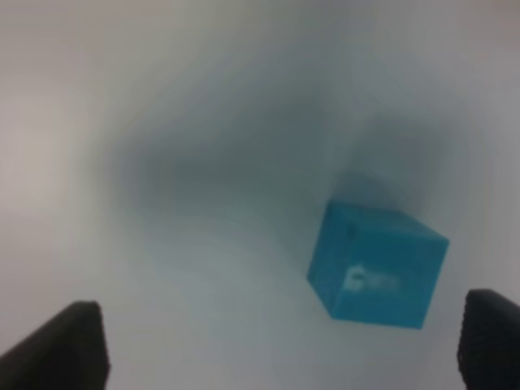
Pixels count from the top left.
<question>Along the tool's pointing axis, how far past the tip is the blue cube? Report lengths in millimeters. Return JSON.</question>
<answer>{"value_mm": 67}</answer>
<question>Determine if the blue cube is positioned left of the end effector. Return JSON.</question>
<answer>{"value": false}</answer>
